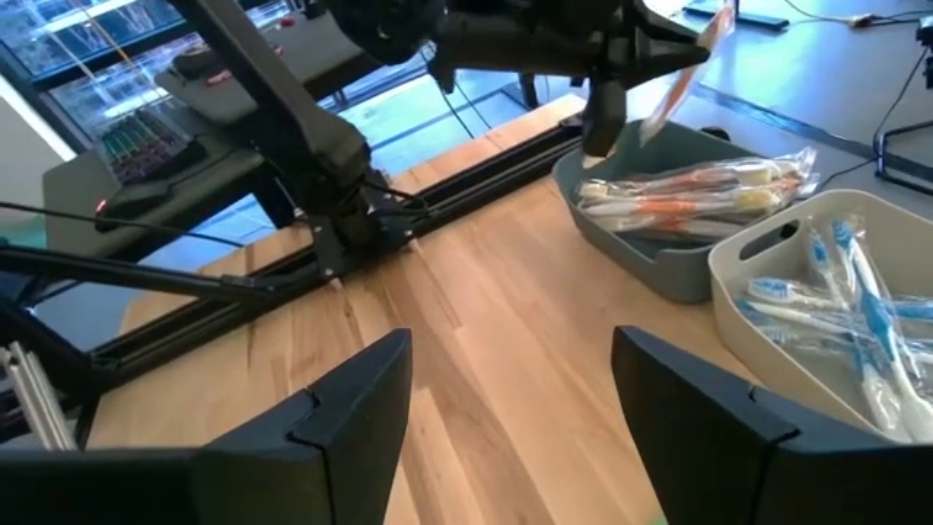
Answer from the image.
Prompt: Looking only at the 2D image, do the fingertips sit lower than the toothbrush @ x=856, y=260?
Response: Yes.

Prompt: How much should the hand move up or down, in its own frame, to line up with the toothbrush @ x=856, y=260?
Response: Go 6.0 cm down.

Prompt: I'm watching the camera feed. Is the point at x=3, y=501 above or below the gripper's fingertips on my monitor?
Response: In the photo, the point at x=3, y=501 is below the gripper's fingertips.

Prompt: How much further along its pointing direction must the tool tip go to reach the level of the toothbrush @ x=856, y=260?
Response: Estimated 21.7 cm.

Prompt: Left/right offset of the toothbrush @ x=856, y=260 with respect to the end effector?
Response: Probably 26.1 cm to the right.

